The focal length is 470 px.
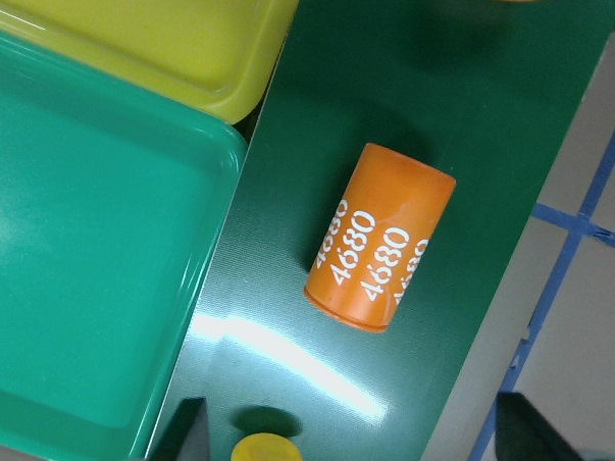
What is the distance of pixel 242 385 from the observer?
0.262 metres

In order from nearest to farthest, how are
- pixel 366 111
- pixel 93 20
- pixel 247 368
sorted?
pixel 366 111 < pixel 247 368 < pixel 93 20

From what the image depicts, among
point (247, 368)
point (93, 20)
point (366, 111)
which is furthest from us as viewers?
point (93, 20)

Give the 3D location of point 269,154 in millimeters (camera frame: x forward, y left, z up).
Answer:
(241, 19, 39)

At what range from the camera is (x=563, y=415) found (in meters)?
0.348

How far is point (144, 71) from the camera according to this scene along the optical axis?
286mm

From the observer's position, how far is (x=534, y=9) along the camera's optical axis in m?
0.230

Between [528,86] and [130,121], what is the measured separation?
8.93 inches

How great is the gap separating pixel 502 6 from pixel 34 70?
0.838ft

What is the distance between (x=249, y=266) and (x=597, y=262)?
0.246m

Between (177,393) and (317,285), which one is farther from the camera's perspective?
(177,393)

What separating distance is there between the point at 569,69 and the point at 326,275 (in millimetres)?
159

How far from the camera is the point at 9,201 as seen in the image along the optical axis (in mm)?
305

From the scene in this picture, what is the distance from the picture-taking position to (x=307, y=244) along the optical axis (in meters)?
0.249

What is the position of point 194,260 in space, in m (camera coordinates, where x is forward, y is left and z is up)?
(0.312, 0.074, -0.020)

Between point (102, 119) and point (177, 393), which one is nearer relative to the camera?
point (177, 393)

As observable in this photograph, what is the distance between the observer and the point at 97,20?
0.949 feet

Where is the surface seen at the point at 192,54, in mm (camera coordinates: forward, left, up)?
(294, 71, 109)

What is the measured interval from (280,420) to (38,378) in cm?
18.3

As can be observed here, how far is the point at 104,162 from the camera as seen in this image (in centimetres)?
30.2

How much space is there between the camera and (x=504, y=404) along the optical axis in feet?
0.449
